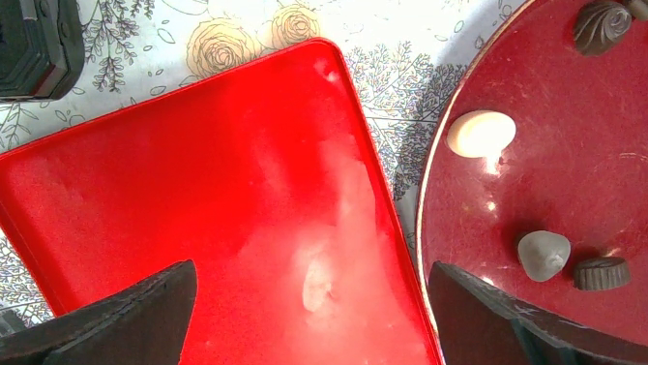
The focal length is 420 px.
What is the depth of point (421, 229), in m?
0.237
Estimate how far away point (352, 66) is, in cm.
23.2
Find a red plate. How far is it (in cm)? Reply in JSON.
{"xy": [224, 177], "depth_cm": 23.5}
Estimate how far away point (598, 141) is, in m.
0.262
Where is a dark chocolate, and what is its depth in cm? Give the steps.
Location: (603, 20)
Edges: (581, 9), (616, 44)
Span in pixels = sqrt((616 - 581)**2 + (44 - 9)**2) = 49 px
Actual span ~ 2.8 cm
Depth = focal length * actual span / span in pixels = 420 * 2.8 / 49 = 24.0 cm
